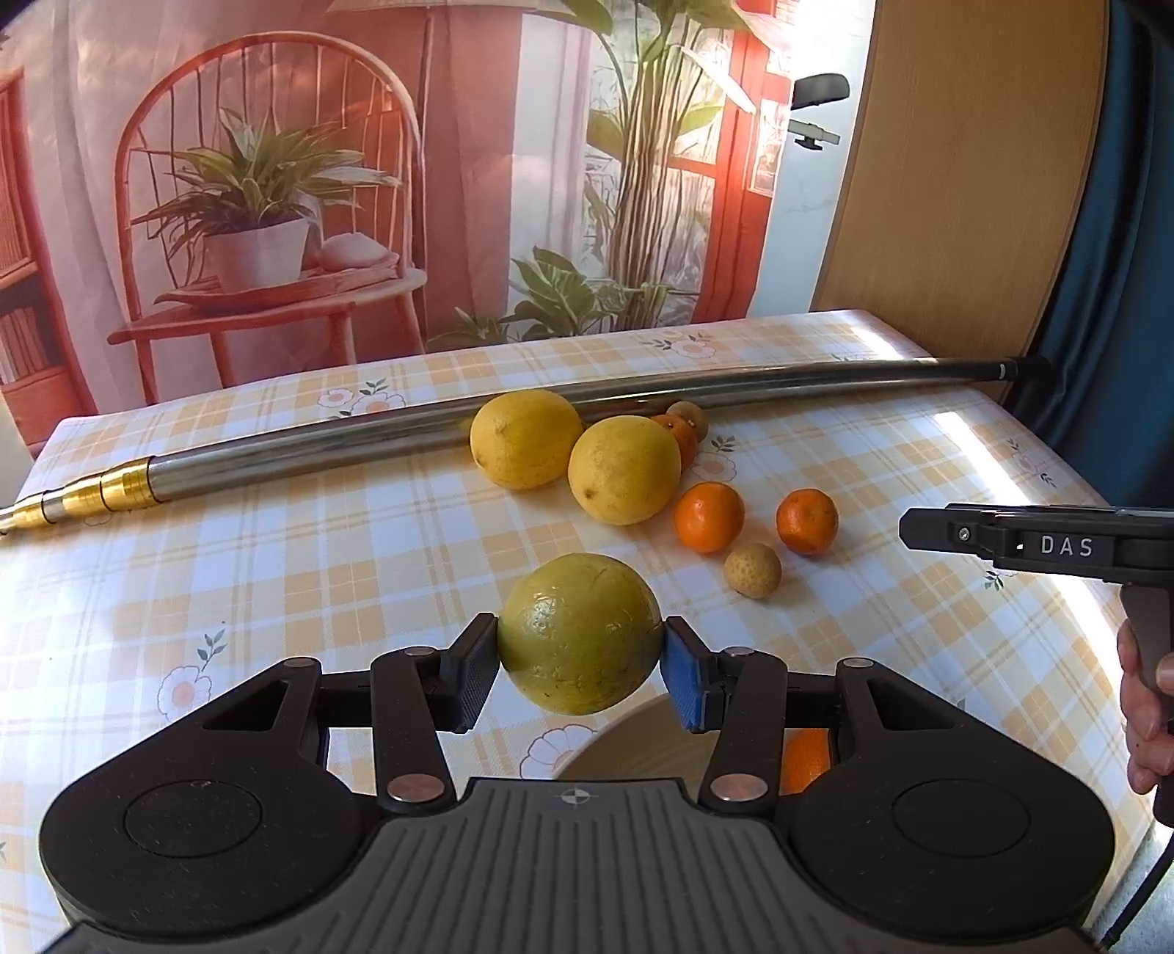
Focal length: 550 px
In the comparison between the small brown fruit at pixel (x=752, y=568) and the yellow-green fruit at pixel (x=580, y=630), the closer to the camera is the yellow-green fruit.
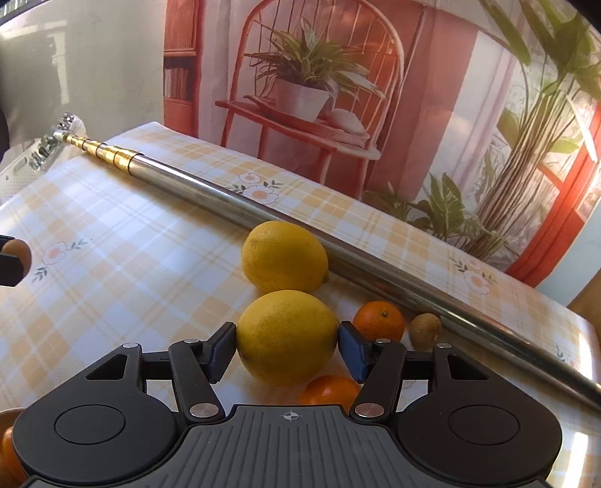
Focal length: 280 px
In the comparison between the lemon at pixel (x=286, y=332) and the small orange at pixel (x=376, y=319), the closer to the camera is the lemon.
